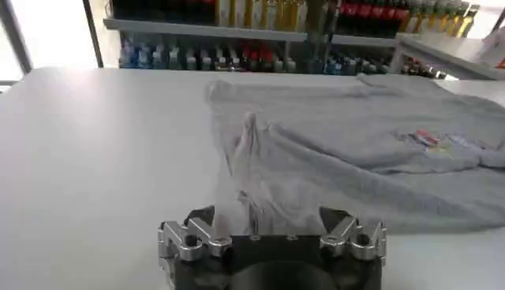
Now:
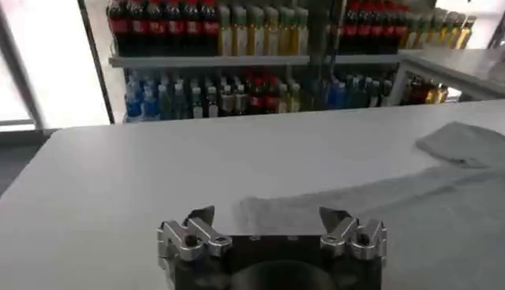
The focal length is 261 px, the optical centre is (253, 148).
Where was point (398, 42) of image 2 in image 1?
[398, 27]
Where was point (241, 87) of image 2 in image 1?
[237, 60]
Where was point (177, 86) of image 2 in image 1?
[172, 54]
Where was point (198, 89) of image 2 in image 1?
[193, 59]
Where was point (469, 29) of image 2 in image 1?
[471, 18]
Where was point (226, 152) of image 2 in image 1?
[201, 98]
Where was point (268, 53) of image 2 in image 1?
[265, 27]
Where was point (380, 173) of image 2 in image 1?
[346, 126]
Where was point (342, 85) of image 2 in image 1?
[339, 67]
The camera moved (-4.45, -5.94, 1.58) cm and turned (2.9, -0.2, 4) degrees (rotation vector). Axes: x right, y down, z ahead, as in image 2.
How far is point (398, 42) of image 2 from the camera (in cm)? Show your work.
In image 1: (398, 27)
Lens distortion: small
With the camera's turn undone = (398, 27) rotated by (-2.9, 0.2, -4) degrees = (388, 33)
Shift in x = 388 - 398 = -10 px
Pixels from centre = 388 - 253 = 135 px
Depth = (focal length * move right - pixels from centre * move ahead) / shift = (261 * (-4.45) - 135 * 1.58) / (-10) = (-1161.45 - 213.3) / (-10) = -1374.75 / (-10) = 137.5 cm
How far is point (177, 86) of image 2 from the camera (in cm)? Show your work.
In image 1: (172, 54)
Lens distortion: small
With the camera's turn undone = (172, 54) rotated by (-2.9, 0.2, -4) degrees = (169, 74)
Shift in y = 74 - 86 = -12 px
Pixels from centre = 74 - 148 = -74 px
Depth = (focal length * move down - pixels from centre * move ahead) / shift = (261 * (-5.94) - (-74) * 1.58) / (-12) = (-1550.34 - (-116.92)) / (-12) = -1433.42 / (-12) = 119.5 cm
